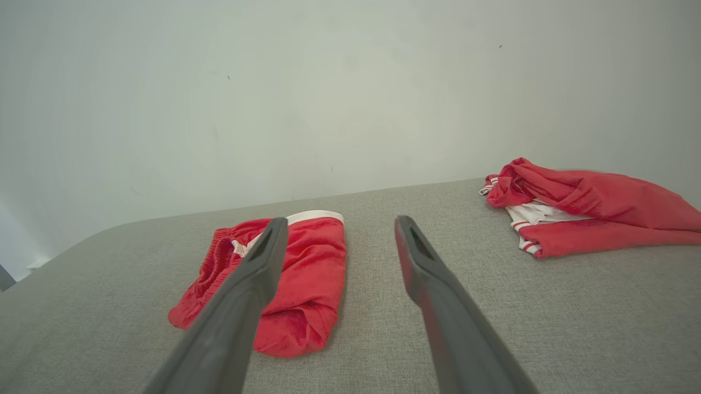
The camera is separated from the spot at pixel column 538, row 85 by 0.535 meters.
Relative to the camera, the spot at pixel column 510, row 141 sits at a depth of 0.586 meters.
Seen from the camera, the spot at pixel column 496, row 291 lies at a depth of 0.232 meters.
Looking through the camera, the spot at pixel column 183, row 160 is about 0.692 meters away.
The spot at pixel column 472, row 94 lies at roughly 0.556 meters from the camera.
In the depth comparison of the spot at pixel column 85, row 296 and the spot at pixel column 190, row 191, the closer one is the spot at pixel column 85, row 296.
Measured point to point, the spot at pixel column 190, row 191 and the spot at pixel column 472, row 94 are 0.737 meters apart.
